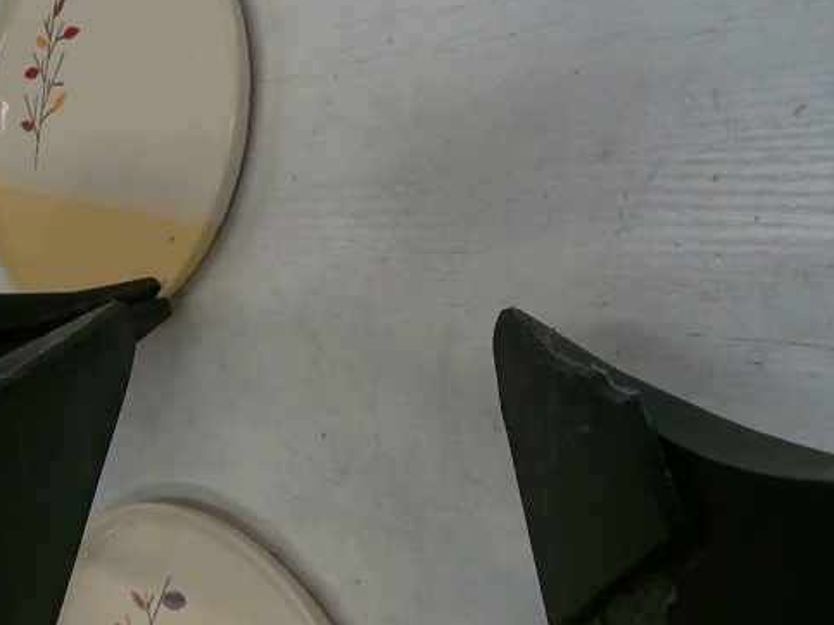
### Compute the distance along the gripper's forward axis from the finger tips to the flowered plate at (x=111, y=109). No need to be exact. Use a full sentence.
Only counting the approach direction, the flowered plate at (x=111, y=109) is forward of the fingertip plane by 18 cm.

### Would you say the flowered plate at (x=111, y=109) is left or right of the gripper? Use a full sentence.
Horizontally, the flowered plate at (x=111, y=109) is offset from the gripper to the left.

